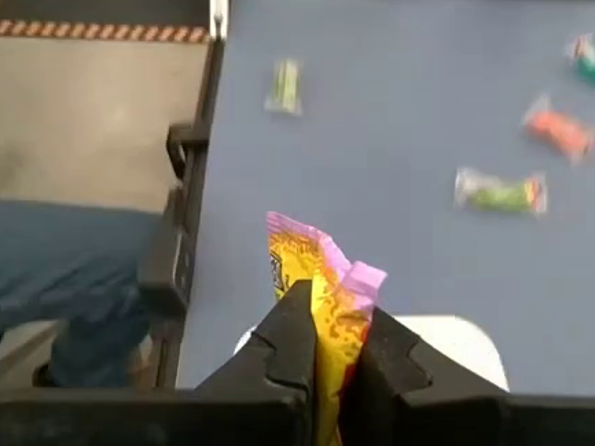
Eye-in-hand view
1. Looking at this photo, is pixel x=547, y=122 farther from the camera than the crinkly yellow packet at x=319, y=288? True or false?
True.
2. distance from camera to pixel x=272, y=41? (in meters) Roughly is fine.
The depth is 0.50 meters.
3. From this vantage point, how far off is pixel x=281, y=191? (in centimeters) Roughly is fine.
I'd estimate 39 centimeters.
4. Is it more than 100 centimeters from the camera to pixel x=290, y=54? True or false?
False.
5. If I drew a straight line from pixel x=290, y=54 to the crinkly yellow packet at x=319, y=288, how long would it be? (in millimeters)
Straight line: 440 millimeters.
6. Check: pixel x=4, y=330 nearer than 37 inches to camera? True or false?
True.
